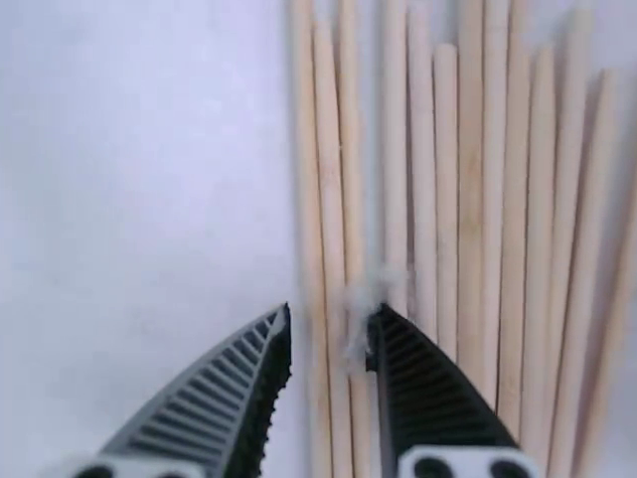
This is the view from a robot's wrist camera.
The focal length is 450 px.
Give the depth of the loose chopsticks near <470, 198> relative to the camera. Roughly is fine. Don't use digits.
Eleven centimetres
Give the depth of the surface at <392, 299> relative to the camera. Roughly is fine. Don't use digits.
Twelve centimetres
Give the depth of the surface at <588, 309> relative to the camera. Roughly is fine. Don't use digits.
Twelve centimetres
